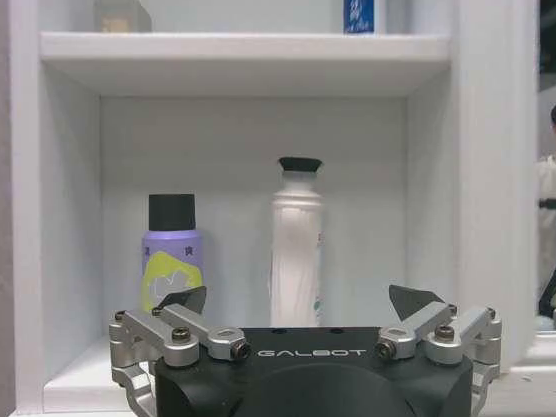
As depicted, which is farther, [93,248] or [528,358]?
[93,248]

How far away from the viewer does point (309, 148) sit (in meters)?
0.347

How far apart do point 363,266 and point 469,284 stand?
0.397 ft

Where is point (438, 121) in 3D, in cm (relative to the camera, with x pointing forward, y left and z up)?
(26.8, -11.0, 6.0)

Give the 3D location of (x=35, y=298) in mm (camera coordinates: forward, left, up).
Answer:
(242, 150, -56)

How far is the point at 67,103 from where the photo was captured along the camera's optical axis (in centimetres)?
28.2

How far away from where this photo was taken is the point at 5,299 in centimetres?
33.7

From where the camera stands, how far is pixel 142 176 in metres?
0.341

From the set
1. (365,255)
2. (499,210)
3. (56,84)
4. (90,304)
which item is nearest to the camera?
(499,210)

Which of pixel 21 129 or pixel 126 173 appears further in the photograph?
pixel 126 173

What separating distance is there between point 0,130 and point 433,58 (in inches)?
13.89

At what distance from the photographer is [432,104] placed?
0.282 meters

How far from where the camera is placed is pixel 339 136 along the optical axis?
1.140 ft

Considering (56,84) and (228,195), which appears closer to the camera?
(56,84)

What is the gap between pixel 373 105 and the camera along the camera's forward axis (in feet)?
1.138

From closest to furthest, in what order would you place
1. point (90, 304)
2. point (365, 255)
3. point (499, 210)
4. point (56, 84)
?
point (499, 210) → point (56, 84) → point (90, 304) → point (365, 255)

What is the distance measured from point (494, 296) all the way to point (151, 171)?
0.905ft

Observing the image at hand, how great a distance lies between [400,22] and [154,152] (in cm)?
23.2

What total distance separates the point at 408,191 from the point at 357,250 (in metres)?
0.067

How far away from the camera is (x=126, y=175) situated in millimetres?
340

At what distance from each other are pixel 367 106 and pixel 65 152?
246mm

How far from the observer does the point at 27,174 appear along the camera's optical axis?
0.241m

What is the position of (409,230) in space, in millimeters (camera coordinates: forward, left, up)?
(333, -111, -19)
